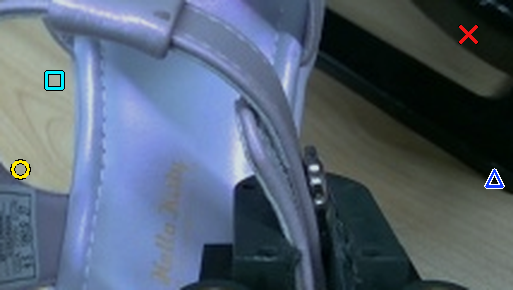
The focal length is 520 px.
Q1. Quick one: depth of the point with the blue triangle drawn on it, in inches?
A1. 9.4 in

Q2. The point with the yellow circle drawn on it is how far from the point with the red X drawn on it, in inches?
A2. 8.6 in

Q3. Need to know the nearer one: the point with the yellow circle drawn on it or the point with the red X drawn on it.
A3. The point with the red X drawn on it

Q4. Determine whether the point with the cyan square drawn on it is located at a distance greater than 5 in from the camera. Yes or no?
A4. Yes

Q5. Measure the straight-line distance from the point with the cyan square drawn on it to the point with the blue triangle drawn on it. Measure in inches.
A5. 9.2 in

